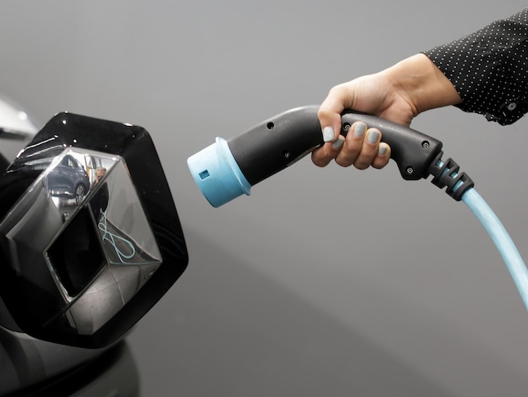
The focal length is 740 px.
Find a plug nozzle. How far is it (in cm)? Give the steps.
Pixel: (217, 173)
Endpoints: (203, 149), (233, 199)
Size in pixels = √((233 − 203)² + (199 − 149)²) = 58 px
Actual size ≈ 6.0 cm
Depth = focal length × actual size ÷ size in pixels = 740 × 6.0 ÷ 58 = 76.6 cm
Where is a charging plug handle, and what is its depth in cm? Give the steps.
Pixel: (307, 137)
Endpoints: (227, 141), (441, 144)
Size in pixels = √((441 − 227)² + (144 − 141)²) = 214 px
Actual size ≈ 22.1 cm
Depth = focal length × actual size ÷ size in pixels = 740 × 22.1 ÷ 214 = 76.4 cm
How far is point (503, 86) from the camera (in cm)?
85.3
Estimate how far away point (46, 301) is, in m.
0.685
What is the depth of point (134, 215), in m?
0.685
